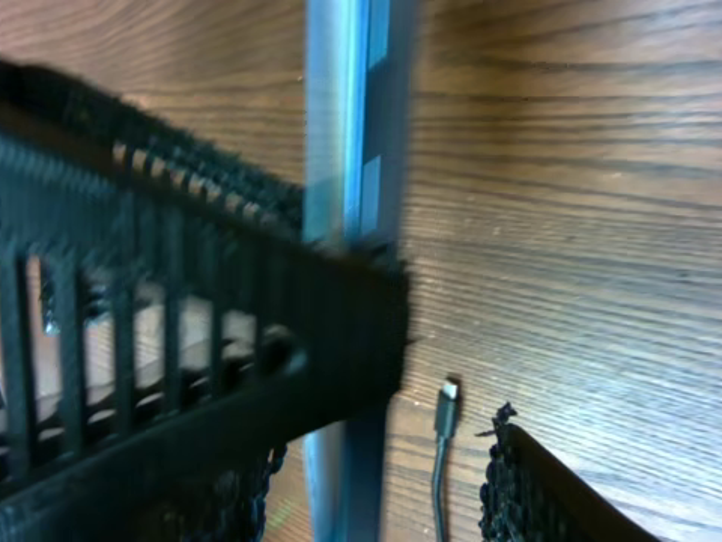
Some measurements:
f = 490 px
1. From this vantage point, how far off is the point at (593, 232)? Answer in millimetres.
170 mm.
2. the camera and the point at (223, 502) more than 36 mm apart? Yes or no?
Yes.
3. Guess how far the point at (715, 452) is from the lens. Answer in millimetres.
167 mm.
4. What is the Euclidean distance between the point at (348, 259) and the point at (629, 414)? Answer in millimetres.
172 mm.
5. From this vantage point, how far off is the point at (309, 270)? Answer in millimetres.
55 mm.
